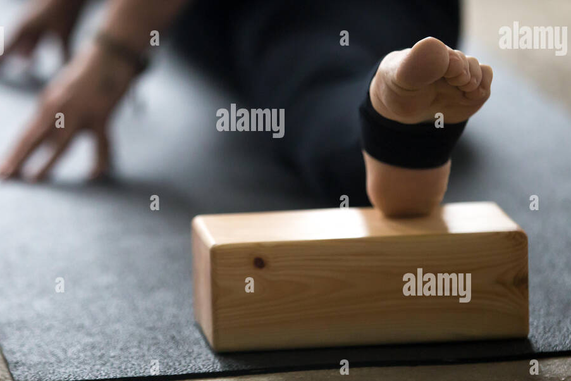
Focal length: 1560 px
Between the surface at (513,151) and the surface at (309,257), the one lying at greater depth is the surface at (513,151).
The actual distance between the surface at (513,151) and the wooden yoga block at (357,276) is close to 459 millimeters.
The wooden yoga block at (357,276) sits 1103 millimeters from the camera.
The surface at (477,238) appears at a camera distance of 1103 millimeters.
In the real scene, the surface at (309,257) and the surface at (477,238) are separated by 120 millimeters, point to point.
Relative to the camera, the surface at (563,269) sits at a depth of 1238 millimeters.
